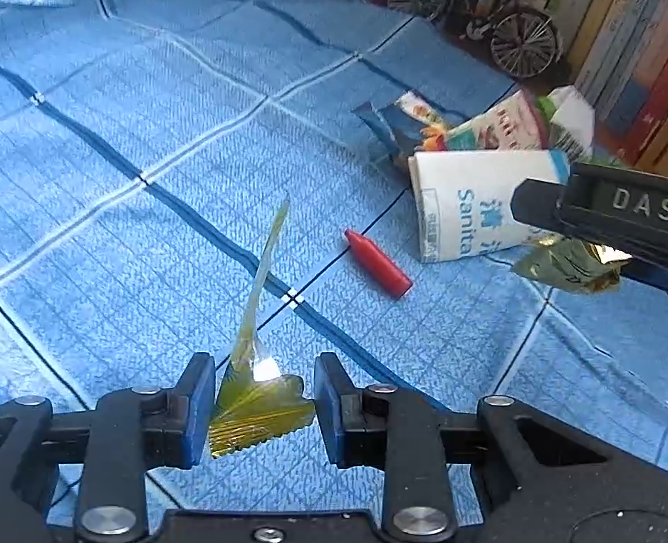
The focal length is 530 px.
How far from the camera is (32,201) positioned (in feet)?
0.842

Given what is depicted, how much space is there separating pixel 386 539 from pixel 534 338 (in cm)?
24.4

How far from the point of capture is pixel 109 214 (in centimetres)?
26.4

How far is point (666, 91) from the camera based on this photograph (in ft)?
1.242

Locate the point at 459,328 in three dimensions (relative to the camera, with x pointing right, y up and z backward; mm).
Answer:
(65, -29, -272)

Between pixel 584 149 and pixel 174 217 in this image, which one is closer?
pixel 174 217

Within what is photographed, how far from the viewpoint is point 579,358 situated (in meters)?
0.281

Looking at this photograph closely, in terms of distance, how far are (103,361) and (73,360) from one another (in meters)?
0.014

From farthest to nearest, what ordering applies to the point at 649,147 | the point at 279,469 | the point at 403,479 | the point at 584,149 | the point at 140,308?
1. the point at 649,147
2. the point at 584,149
3. the point at 140,308
4. the point at 279,469
5. the point at 403,479

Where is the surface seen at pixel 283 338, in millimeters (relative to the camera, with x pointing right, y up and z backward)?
(-23, -31, -248)

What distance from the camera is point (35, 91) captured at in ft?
0.993

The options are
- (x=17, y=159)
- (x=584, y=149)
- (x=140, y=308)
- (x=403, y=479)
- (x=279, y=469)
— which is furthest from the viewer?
(x=584, y=149)

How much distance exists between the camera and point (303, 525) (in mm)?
63

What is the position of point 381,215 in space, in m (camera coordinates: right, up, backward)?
(0.027, 0.032, -0.305)

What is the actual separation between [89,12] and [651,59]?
1.577 feet

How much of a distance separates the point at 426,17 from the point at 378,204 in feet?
0.817

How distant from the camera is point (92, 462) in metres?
0.071

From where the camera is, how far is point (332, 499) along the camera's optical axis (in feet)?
0.683

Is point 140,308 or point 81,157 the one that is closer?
point 140,308

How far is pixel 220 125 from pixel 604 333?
270 millimetres

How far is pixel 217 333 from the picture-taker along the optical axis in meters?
0.242

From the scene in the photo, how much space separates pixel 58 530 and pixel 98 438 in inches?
0.90

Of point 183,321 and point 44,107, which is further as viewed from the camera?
point 44,107
